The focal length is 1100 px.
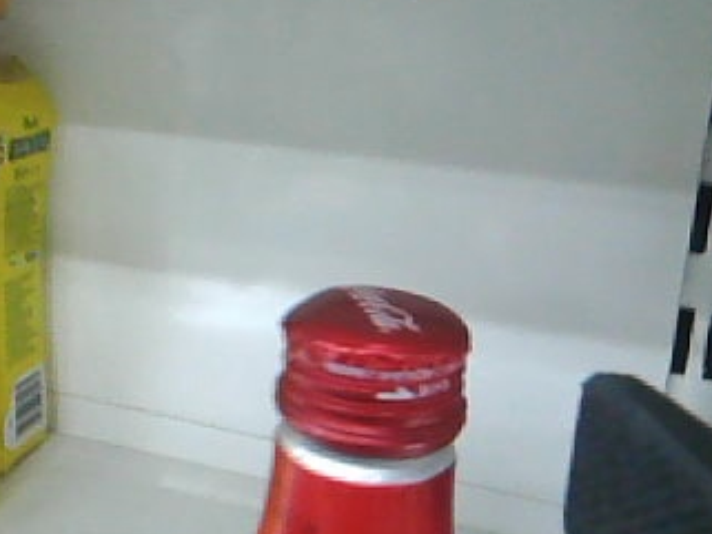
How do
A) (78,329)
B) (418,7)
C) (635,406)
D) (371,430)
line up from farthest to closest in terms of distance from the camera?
1. (78,329)
2. (418,7)
3. (371,430)
4. (635,406)

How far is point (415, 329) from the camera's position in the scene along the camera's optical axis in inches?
6.26

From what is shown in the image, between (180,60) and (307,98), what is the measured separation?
5.9cm

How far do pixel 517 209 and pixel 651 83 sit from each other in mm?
69

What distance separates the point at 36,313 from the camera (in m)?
0.49

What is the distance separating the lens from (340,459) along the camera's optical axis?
16.0cm

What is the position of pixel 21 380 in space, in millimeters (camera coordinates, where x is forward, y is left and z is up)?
(481, 149, -51)

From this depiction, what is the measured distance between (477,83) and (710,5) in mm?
87

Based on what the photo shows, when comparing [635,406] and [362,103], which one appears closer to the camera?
[635,406]

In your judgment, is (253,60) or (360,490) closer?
(360,490)

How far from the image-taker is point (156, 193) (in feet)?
1.58

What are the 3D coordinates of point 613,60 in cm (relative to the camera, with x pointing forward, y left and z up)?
(42.1, -9.6, 7.8)

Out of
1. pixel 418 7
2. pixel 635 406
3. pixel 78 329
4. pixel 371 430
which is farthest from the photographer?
pixel 78 329

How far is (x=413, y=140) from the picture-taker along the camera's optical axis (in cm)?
44.9

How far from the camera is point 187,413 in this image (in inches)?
20.11

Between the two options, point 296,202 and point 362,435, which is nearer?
point 362,435

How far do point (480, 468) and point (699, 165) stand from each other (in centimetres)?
15.6

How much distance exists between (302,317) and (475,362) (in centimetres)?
31.4

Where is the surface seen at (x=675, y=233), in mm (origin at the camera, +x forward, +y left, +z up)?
(433, -120, 13)

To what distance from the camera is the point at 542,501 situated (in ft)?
1.57

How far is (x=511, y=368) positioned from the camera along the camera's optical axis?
0.47 m

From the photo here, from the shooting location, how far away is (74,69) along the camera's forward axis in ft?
1.56

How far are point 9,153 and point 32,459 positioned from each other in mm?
149
